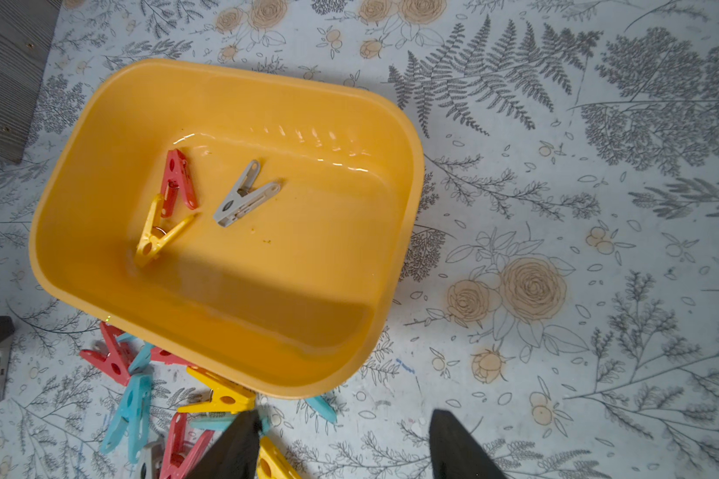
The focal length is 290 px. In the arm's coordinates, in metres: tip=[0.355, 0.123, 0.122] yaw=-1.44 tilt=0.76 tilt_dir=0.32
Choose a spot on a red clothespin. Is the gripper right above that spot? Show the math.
Red clothespin: at (176, 174)
Spot straight below the gripper: (374, 386)
Error right in the picture ≈ -0.162 m
Error up in the picture ≈ 0.154 m
Picture right, in the arm's axes = (cos(yaw), sin(yaw)) = (cos(-1.44), sin(-1.44)) = (0.130, -0.991)
Picture up, in the arm's axes = (-sin(yaw), cos(yaw)) = (0.991, 0.130)
Move = error right · picture right + error up · picture up = -0.162 · (0.130, -0.991) + 0.154 · (0.991, 0.130) = (0.132, 0.181) m
New position = tip + move = (0.355, 0.123) + (0.132, 0.181) = (0.487, 0.304) m
Length of the move = √(0.132² + 0.181²) = 0.224 m
Lined up (within 0.02 m)? 0.224 ≥ 0.02, so no
